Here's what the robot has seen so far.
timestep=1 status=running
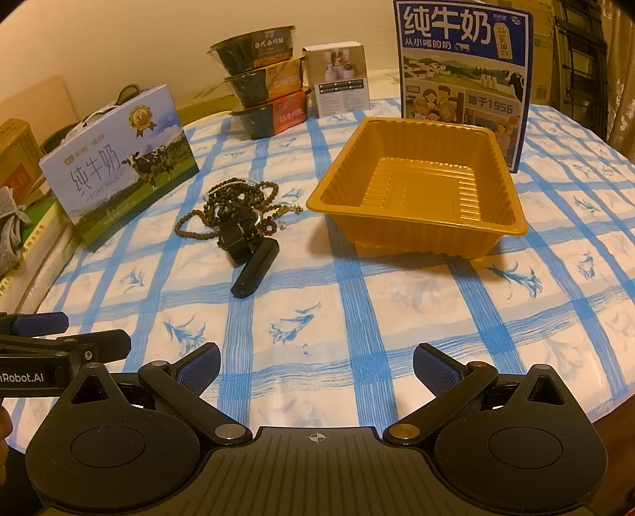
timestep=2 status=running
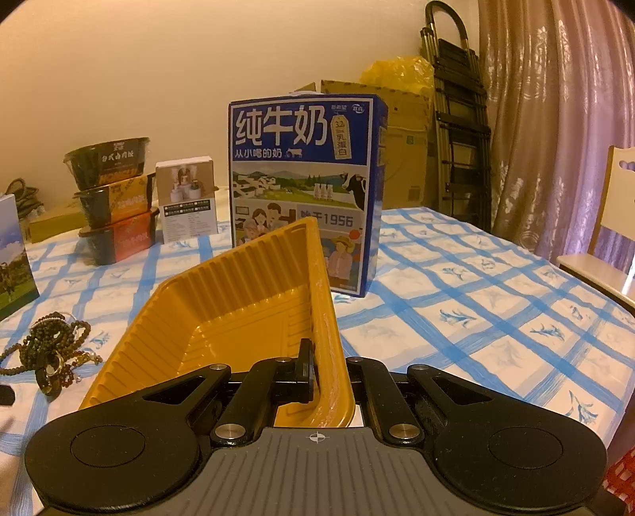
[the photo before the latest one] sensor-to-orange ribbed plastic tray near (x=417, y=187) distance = 0.378 m.
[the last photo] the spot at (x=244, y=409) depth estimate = 0.065 m.
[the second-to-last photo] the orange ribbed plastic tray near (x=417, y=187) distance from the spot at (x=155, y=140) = 0.449 m.
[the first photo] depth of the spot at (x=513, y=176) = 0.380 m.
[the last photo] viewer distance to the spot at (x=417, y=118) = 0.817 m.
